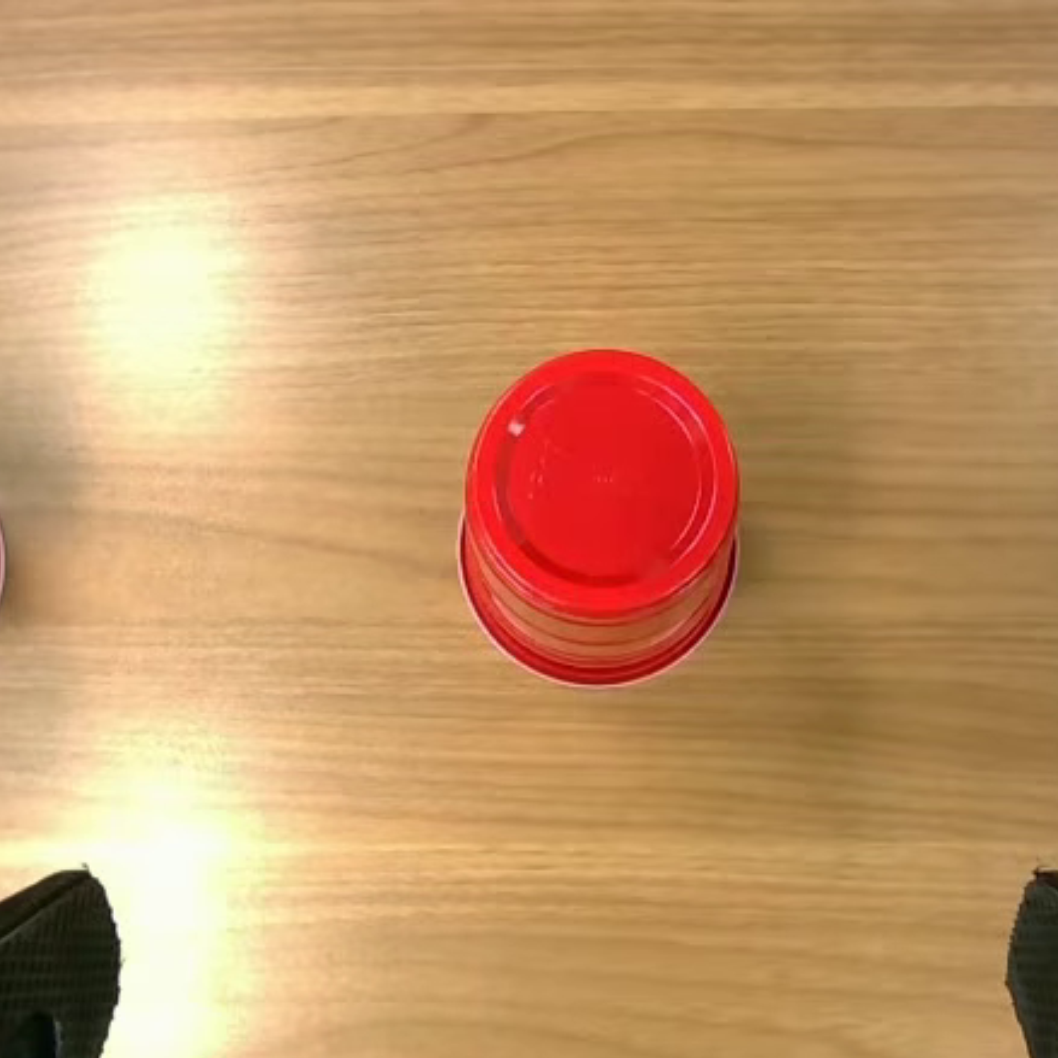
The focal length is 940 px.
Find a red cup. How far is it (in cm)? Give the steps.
Location: (598, 548)
Edge pixels: (467, 513), (737, 523)
Span in pixels = sqrt((737 - 467)^2 + (523 - 513)^2) = 270 px
Physical span ≈ 6.1 cm
Distance = focal length * physical span / span in pixels = 940 * 6.1 / 270 = 21.2 cm
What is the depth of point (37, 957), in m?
0.082
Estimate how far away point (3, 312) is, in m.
0.341
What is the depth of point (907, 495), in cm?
32.6
